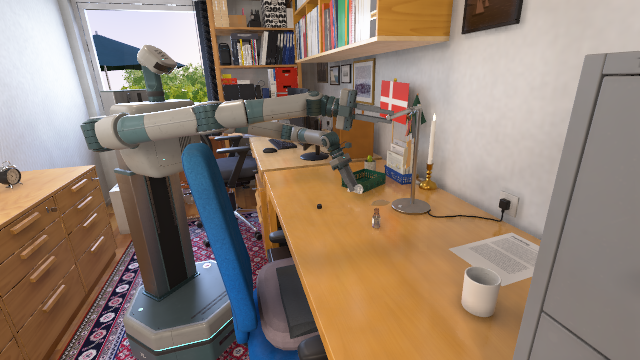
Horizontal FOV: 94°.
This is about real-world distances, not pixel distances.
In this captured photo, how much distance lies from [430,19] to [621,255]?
51.53 inches

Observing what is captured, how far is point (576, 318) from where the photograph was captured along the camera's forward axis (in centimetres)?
38.2

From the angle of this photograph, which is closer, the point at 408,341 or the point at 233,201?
the point at 408,341

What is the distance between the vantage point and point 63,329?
1646mm

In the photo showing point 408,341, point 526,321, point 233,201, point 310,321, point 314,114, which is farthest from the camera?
point 233,201

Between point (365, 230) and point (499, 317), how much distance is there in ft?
1.73

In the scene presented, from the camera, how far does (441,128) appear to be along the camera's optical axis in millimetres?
1528

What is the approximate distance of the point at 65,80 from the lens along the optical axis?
2824 millimetres

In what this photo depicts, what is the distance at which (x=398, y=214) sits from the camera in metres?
1.29

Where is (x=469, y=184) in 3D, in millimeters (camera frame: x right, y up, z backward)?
(691, -21, -1385)

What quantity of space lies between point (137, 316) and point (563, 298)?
1626mm

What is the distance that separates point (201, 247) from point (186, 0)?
2.61 m

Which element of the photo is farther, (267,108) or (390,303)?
(267,108)

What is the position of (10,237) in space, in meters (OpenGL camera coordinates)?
(-1.373, -0.255, -1.328)

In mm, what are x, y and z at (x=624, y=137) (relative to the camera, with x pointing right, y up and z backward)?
(319, 45, -314)

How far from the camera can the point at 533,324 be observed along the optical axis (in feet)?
1.45

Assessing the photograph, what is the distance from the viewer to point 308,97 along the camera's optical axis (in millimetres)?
983

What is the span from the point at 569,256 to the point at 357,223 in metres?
0.86

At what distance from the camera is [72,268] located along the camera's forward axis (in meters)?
1.76

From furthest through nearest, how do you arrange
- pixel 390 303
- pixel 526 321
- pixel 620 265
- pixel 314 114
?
pixel 314 114 > pixel 390 303 > pixel 526 321 > pixel 620 265

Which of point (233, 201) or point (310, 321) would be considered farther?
point (233, 201)

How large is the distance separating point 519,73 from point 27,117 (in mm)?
3139

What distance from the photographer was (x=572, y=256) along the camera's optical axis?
0.38 metres
